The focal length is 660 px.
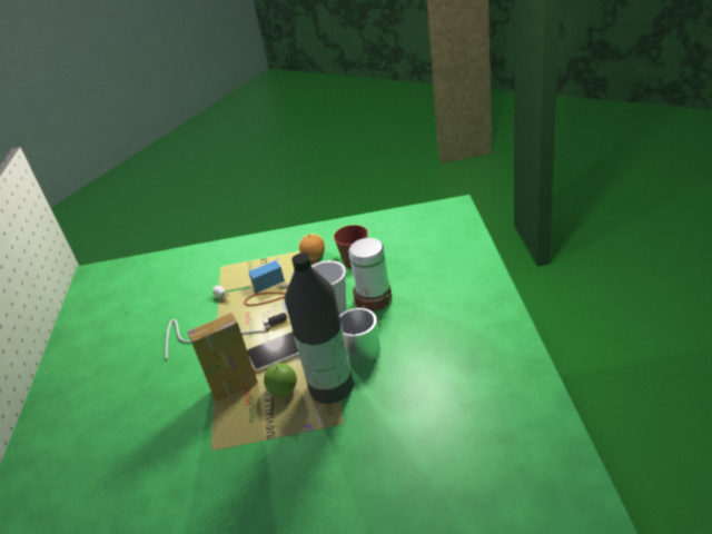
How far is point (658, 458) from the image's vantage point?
183.5 cm

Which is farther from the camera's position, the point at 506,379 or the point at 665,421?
the point at 665,421

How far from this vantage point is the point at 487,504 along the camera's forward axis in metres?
1.033

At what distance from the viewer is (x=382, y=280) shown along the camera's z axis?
139.6 centimetres

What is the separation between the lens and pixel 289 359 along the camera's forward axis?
1.352 m

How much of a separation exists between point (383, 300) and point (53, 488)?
721mm

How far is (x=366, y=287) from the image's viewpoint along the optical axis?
1397mm

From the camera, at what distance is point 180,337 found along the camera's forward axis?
144.9cm

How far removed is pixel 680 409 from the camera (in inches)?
76.87

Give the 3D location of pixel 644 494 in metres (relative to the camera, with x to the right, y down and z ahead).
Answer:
(0.768, 0.605, 1.757)

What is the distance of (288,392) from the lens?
1.253 m

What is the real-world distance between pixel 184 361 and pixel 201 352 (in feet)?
0.673

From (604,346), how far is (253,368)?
1.369 metres

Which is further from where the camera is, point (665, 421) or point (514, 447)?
point (665, 421)

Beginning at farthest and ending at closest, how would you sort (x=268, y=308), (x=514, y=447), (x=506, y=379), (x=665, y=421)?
(x=665, y=421)
(x=268, y=308)
(x=506, y=379)
(x=514, y=447)

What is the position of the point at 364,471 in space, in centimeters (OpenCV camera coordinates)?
(1.4, 34.4, 111.4)

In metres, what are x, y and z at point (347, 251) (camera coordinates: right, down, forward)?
(-0.019, -0.035, 1.523)

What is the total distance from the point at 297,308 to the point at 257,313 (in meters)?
0.400

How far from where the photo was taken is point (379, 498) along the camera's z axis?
1.068m

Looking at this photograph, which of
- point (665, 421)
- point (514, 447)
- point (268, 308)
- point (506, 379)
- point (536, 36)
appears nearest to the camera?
point (514, 447)

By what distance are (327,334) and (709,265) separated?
1875mm

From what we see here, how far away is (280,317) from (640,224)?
184.5 centimetres
